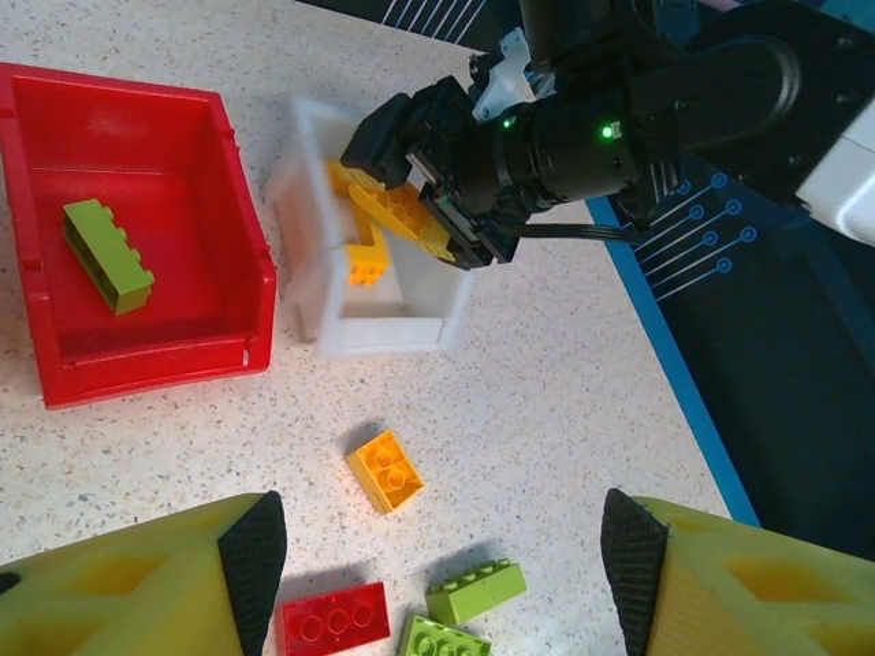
the green lego @ [99, 245] sideways distance from gripper (cm; positive means right): -20.5
the red lego @ [342, 621] sideways distance from gripper (cm; count right as positive): -6.0
the yellow lego @ [380, 465] sideways distance from gripper (cm; positive means right): -4.5
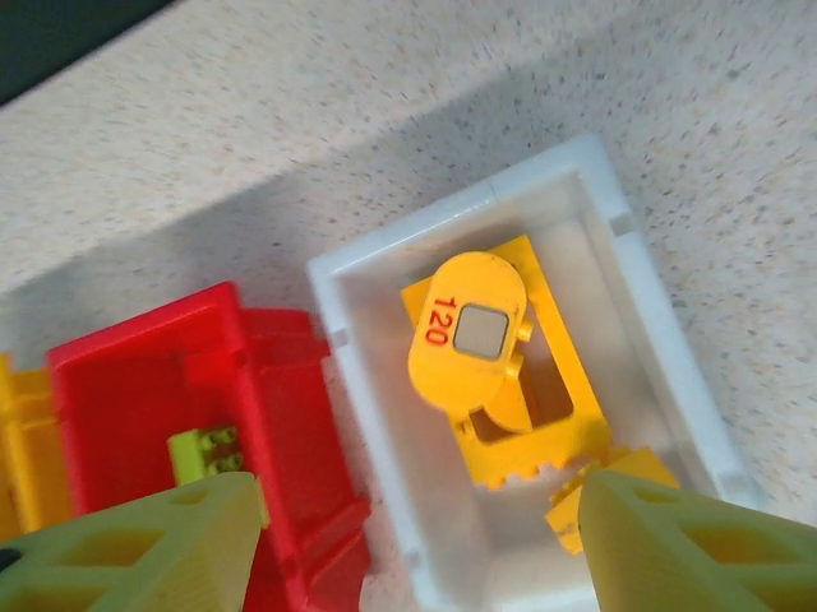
the white bin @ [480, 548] sideways distance from gripper (cm; count right as positive): +3.2
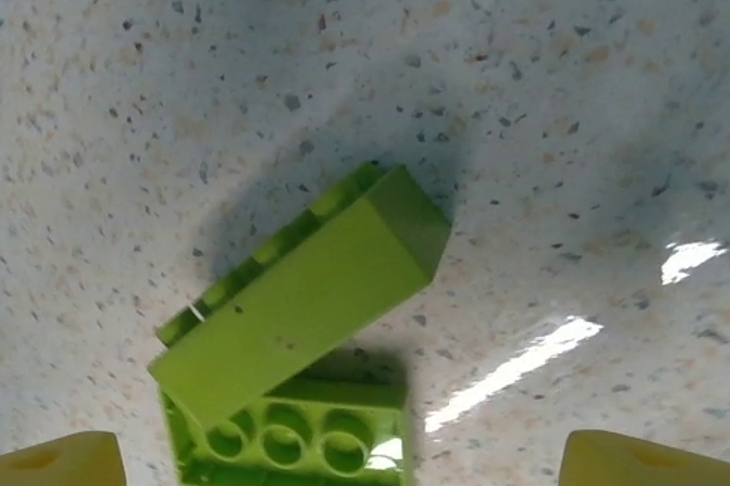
the green lego @ [367, 242] sideways distance from gripper (cm; use signs: + is right): +0.5
